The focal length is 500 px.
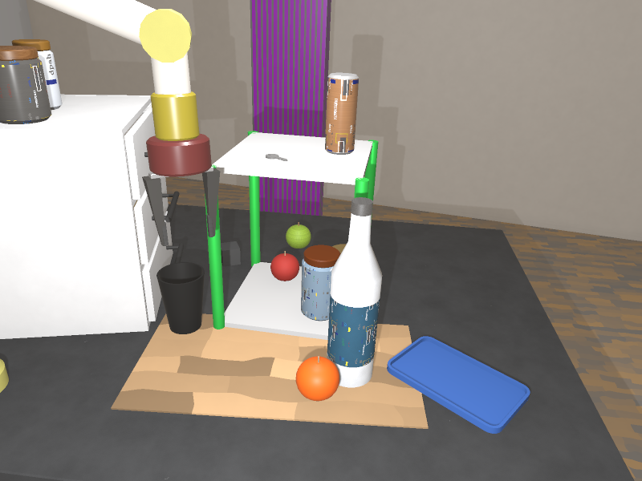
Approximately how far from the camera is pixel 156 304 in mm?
943

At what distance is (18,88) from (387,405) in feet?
2.38

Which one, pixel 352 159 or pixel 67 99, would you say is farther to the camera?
pixel 67 99

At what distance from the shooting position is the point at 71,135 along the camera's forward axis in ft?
2.46

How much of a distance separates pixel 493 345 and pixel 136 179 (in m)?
0.68

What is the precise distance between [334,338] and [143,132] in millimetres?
477

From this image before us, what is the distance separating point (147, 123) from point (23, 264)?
31.7cm

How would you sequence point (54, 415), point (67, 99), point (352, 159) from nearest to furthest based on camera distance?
1. point (54, 415)
2. point (352, 159)
3. point (67, 99)

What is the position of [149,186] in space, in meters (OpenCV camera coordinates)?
(-0.228, -0.072, 0.669)

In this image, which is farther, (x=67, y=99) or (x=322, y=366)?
(x=67, y=99)

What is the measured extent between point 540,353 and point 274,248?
0.64m

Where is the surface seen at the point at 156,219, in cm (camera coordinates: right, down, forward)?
(-22.7, -2.9, 69.6)

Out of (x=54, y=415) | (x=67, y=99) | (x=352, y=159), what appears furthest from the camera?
(x=67, y=99)

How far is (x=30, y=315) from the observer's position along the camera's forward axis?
0.87 meters

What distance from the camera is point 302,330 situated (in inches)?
35.91

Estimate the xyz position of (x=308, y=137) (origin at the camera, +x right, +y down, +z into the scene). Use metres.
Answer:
(-0.025, -0.205, 0.998)

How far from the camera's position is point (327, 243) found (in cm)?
127.8

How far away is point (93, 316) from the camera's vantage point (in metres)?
0.89

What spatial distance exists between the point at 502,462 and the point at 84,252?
0.71 metres

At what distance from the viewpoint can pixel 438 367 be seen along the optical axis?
84.3cm

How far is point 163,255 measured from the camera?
3.391 feet

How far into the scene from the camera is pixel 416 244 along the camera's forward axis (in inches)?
50.92
